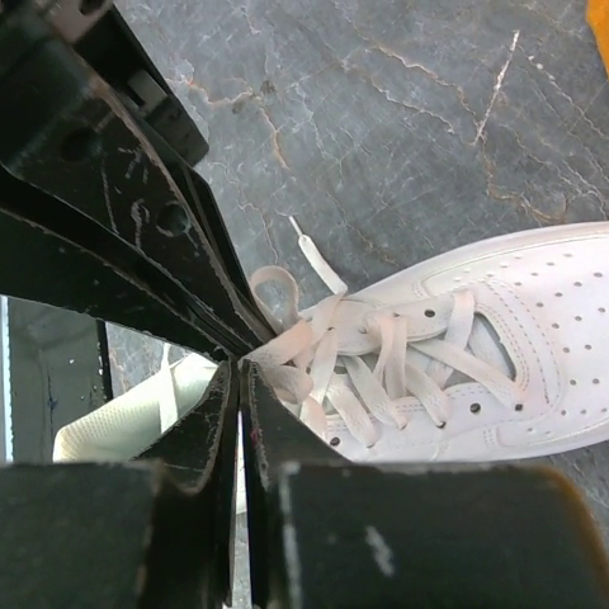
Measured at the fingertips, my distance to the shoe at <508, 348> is 98mm.
